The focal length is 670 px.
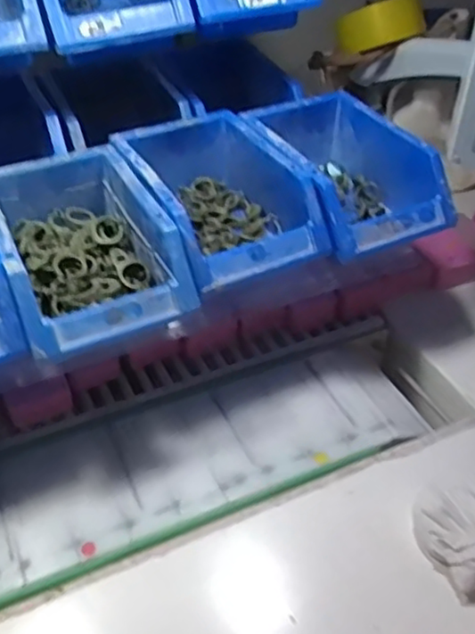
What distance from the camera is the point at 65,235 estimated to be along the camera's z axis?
535mm

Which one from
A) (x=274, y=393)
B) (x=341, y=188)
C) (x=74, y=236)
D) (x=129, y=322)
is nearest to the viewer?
(x=129, y=322)

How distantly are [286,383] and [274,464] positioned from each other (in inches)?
3.30

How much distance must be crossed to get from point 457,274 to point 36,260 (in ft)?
1.442

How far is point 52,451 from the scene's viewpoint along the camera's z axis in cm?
54.4

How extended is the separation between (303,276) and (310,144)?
18.5cm

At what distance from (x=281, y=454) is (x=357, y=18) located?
19.70 inches

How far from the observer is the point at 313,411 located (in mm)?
573

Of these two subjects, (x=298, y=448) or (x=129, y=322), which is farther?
(x=298, y=448)

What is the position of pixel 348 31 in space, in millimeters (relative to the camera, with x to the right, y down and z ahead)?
(129, -332, 759)

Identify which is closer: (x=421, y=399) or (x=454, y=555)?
(x=454, y=555)

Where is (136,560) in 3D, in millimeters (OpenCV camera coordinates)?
(-72, 173, 487)

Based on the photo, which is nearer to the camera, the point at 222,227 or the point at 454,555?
the point at 454,555

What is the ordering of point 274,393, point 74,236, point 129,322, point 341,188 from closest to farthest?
1. point 129,322
2. point 74,236
3. point 274,393
4. point 341,188

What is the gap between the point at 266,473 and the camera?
52.9 centimetres

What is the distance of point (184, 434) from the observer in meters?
0.554

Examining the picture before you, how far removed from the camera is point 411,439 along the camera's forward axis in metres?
0.563

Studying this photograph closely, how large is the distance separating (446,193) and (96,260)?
296 mm

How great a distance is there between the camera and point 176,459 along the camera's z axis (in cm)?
53.7

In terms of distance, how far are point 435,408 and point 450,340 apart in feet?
0.288

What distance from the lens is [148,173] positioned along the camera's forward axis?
1.752ft

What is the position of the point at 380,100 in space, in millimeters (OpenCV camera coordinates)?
(177, -267, 810)

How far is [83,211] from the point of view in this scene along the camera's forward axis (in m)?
0.570
